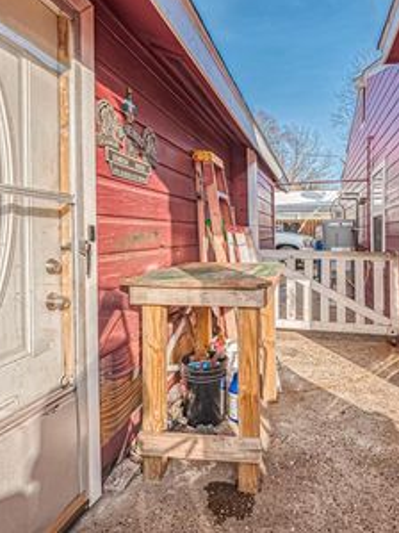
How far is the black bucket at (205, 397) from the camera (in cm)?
217.8
